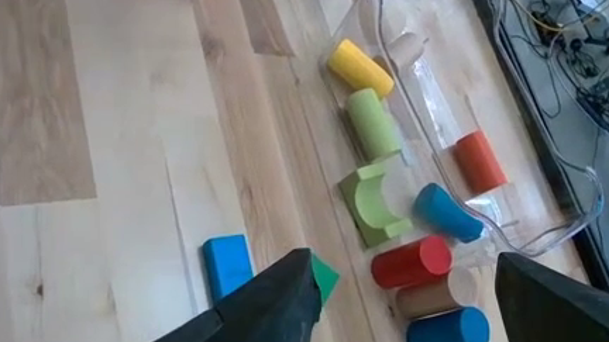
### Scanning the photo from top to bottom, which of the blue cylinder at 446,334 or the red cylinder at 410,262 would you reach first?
The red cylinder.

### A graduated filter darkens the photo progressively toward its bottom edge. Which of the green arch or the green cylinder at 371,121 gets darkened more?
The green arch.

